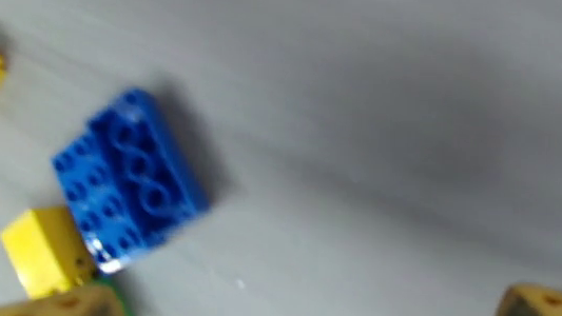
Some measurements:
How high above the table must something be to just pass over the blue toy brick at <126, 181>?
Its top is 2.2 centimetres up.

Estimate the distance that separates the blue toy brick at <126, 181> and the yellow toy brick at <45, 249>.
Roughly 5.5 centimetres.

